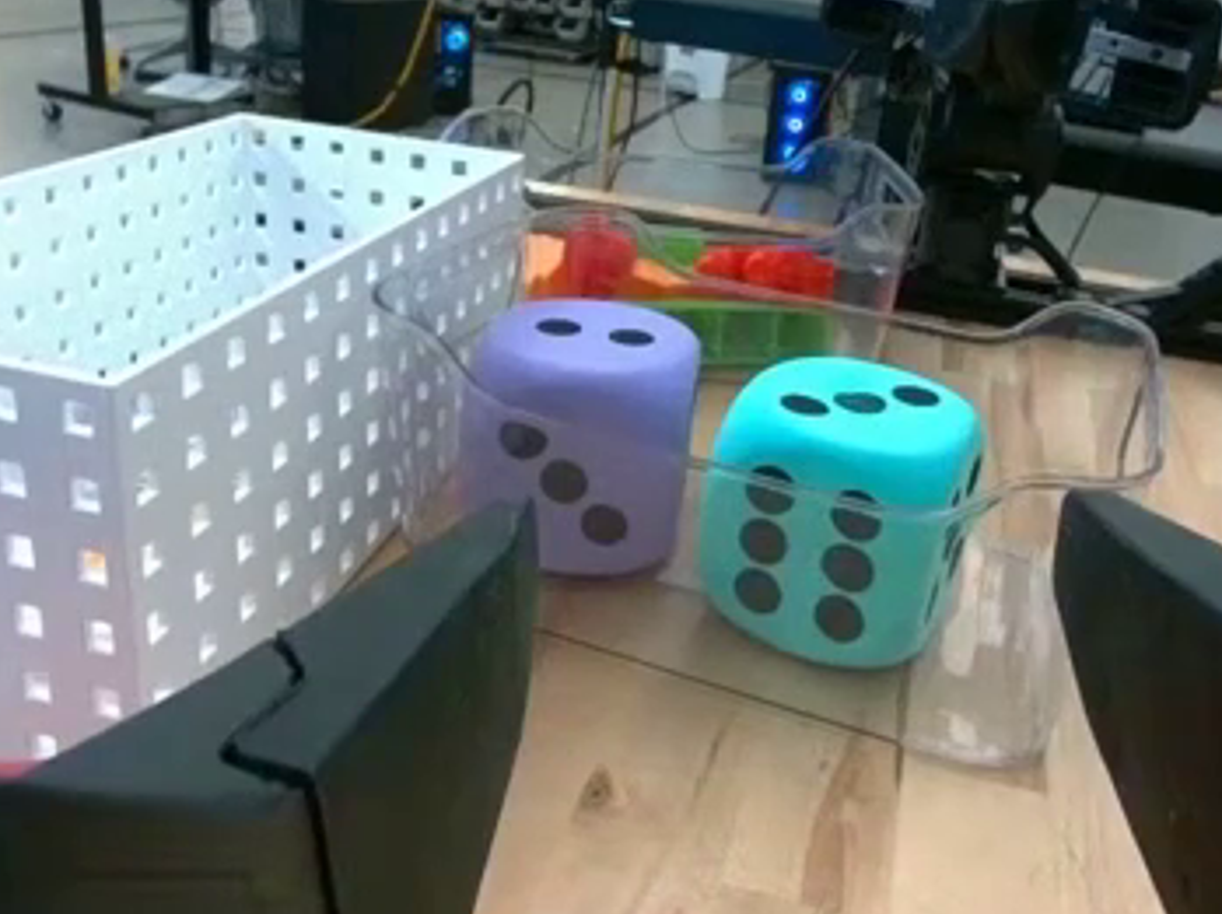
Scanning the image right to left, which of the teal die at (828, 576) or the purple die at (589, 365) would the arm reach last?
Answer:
The purple die
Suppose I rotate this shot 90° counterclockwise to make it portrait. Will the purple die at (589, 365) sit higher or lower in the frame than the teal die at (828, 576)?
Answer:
Lower
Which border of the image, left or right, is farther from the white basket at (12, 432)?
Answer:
Right
